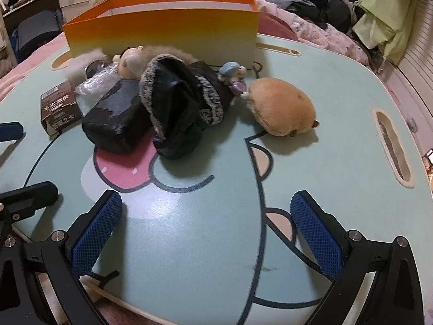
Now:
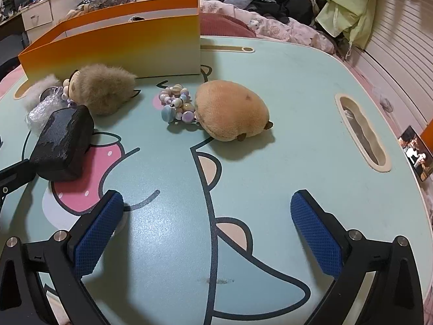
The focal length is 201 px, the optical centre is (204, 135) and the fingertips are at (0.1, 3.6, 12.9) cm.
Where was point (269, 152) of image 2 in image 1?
[313, 151]
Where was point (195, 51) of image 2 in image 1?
[250, 47]
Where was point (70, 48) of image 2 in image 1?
[117, 26]
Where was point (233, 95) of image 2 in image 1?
[287, 93]
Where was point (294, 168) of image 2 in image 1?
[333, 169]
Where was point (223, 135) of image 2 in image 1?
[278, 129]
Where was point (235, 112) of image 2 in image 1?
[289, 109]
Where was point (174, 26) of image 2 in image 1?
[230, 19]
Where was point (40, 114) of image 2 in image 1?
[98, 85]
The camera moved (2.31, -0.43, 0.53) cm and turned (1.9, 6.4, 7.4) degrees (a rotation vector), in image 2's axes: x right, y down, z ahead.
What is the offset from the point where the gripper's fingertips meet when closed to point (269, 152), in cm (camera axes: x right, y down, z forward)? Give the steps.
In image 1: (313, 151)
Lens distortion: too large to triangulate
Depth ≈ 13.9 cm
Right of the camera ≈ 4.7 cm
Down from the camera ≈ 1.3 cm
From the fingertips = (right, down, depth) - fingertips = (4.7, 1.3, 13.9) - (0.1, 3.6, 12.9) = (4.6, -2.3, 1.0) cm
Would closing now pinch that exact spot? no
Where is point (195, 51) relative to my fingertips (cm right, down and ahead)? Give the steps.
In image 1: (250, 47)
Lens distortion: too large to triangulate
Depth ≈ 18.9 cm
Right of the camera ≈ -0.9 cm
Down from the camera ≈ -8.4 cm
From the fingertips = (right, down, depth) - fingertips = (-0.9, -8.4, 18.9) - (0.1, 3.6, 12.9) = (-1.0, -12.0, 6.0) cm
Would closing now pinch that exact spot? no
